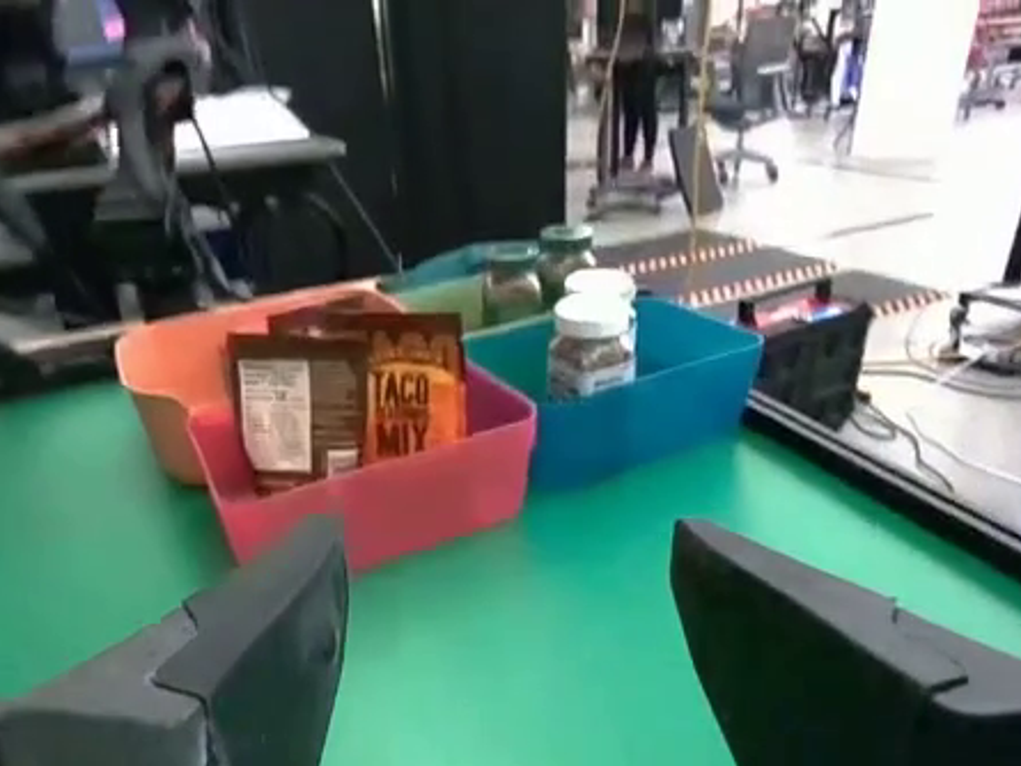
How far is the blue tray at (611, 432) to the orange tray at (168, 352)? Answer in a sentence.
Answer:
A string stretched from the blue tray at (611, 432) to the orange tray at (168, 352) would measure 13.5 inches.
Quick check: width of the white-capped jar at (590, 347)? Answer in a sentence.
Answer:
Side to side, the width of the white-capped jar at (590, 347) is about 2.0 inches.
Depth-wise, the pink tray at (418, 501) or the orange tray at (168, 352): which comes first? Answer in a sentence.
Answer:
Of the pink tray at (418, 501) and the orange tray at (168, 352), the camera is closer to the pink tray.
